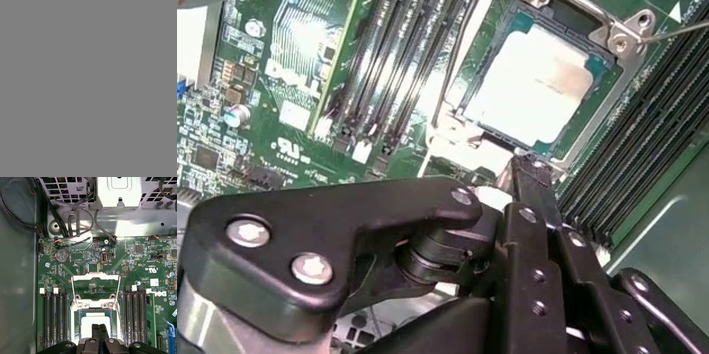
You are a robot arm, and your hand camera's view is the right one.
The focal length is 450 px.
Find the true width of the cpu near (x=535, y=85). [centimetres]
~4.3 cm.
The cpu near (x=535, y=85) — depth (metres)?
~0.196 m.
